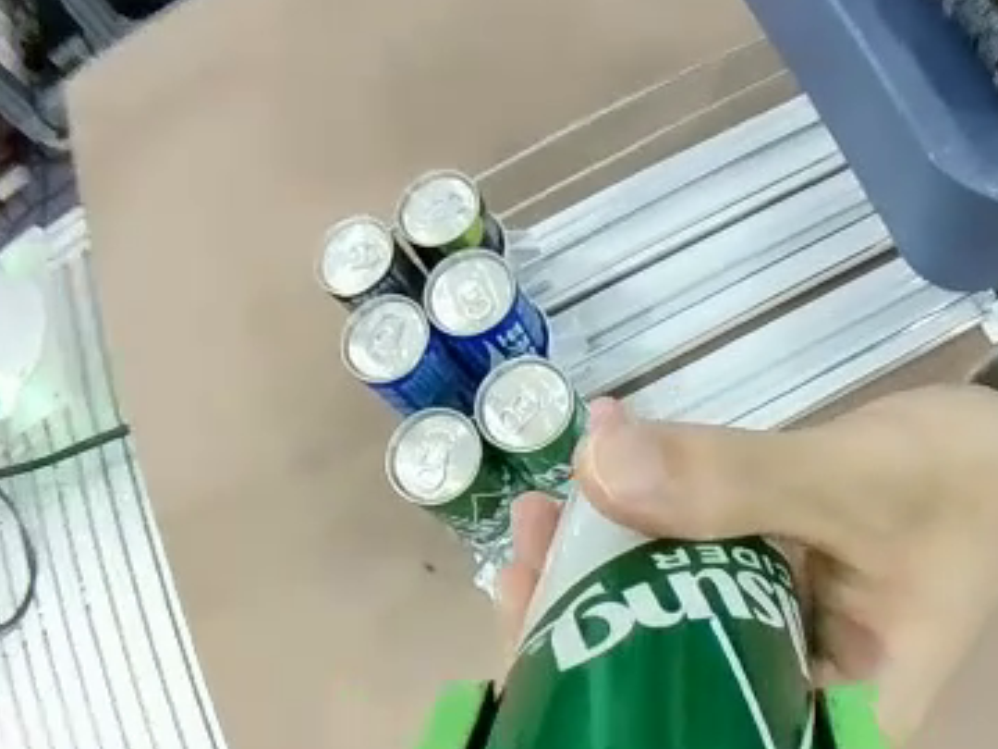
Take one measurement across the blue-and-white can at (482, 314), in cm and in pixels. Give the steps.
Real size ~ 4.9 cm
Opposite edges: (444, 340), (520, 289)
Apparent size = sqrt((520 - 444)**2 + (340 - 289)**2) = 92 px
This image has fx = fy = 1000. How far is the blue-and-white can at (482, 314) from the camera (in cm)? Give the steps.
Distance from the camera = focal length * real size / apparent size = 1000 * 4.9 / 92 = 53.3 cm
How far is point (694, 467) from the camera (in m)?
0.173
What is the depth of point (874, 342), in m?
0.628
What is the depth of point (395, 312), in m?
0.532
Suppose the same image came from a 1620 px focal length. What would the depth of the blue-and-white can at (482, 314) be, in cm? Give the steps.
Distance from the camera = focal length * real size / apparent size = 1620 * 4.9 / 92 = 86.3 cm
